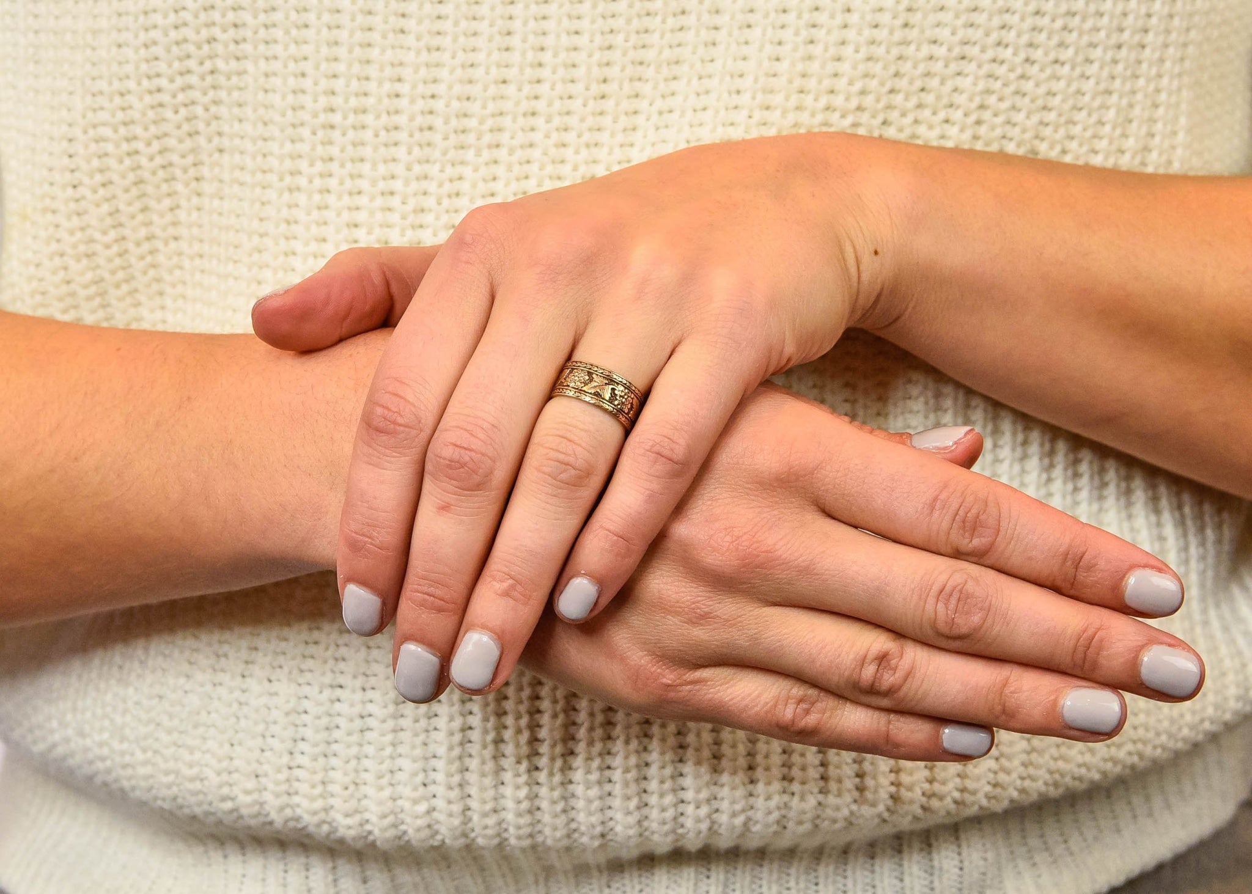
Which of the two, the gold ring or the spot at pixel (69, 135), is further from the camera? spot at pixel (69, 135)
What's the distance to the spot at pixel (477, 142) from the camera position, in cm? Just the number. 35.3
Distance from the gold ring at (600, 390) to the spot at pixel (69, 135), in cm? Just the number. 18.4
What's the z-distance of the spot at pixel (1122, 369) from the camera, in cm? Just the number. 32.2
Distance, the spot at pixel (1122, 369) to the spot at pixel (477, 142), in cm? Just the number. 18.4
